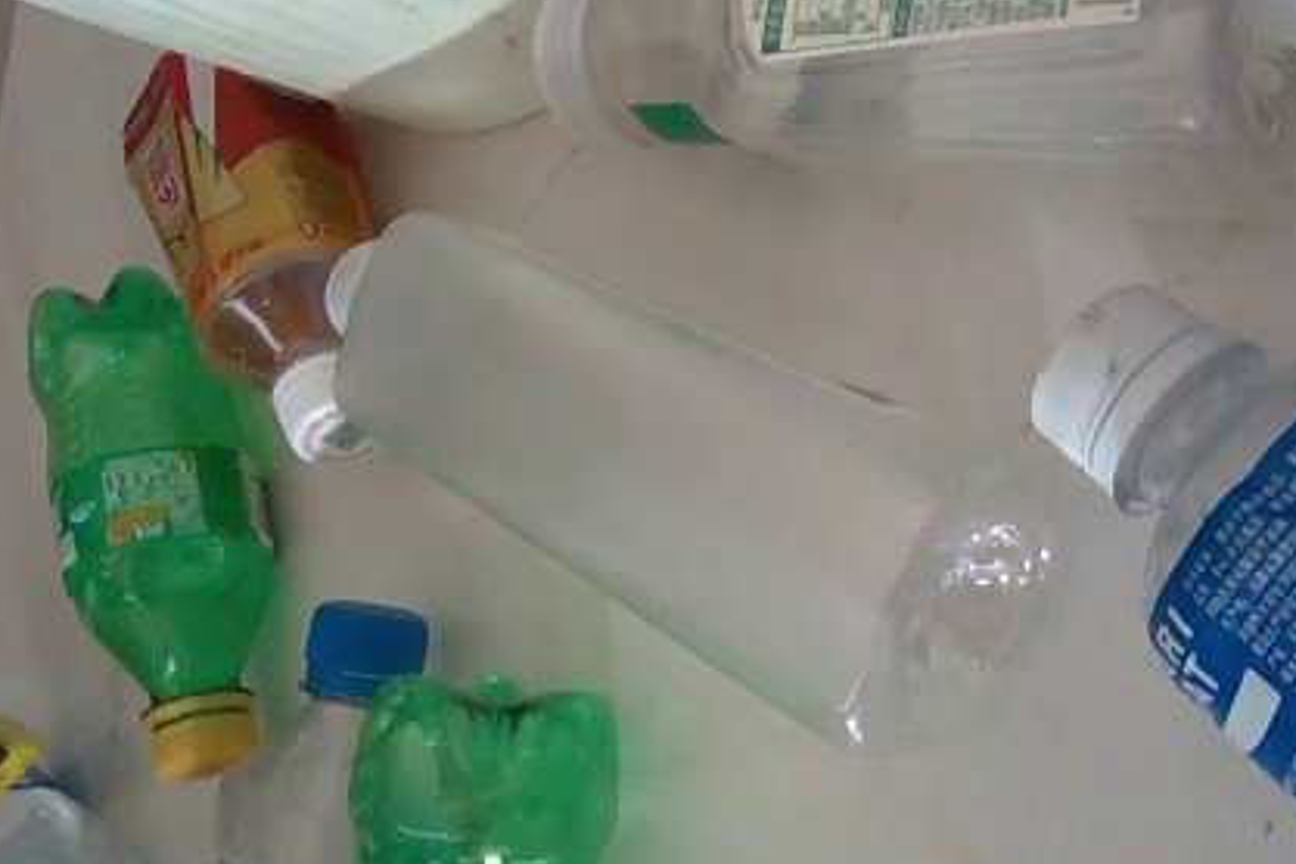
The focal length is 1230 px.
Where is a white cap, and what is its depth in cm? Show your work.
Location: (1139, 343)
Opposite edges: (1077, 465), (1185, 309)
Size in pixels = √((1185 − 1077)² + (465 − 309)²) = 190 px
Physical size ≈ 2.9 cm
Distance = focal length × physical size / size in pixels = 1230 × 2.9 / 190 = 18.8 cm
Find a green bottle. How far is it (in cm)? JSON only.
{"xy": [483, 797], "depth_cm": 26.6}
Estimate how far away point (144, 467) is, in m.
0.364
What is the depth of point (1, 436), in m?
0.542
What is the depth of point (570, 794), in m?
0.275
